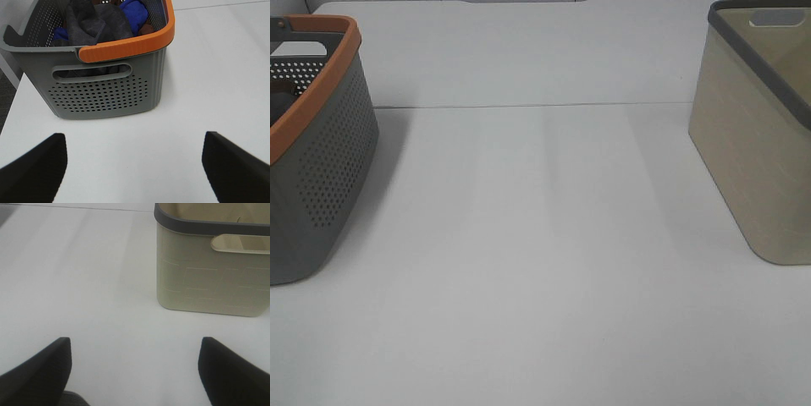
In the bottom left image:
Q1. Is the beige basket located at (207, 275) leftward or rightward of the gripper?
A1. right

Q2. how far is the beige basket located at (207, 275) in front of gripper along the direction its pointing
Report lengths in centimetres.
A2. 23 cm

